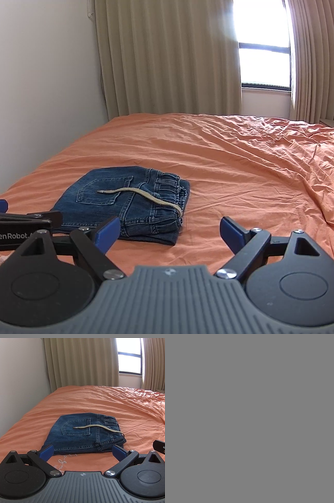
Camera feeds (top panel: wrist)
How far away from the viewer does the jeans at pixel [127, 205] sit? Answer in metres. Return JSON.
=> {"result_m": 0.417}
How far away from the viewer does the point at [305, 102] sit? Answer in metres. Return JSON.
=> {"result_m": 1.533}
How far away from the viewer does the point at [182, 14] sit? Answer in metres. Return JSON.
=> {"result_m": 1.444}
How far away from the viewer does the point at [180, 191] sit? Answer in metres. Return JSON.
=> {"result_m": 0.496}
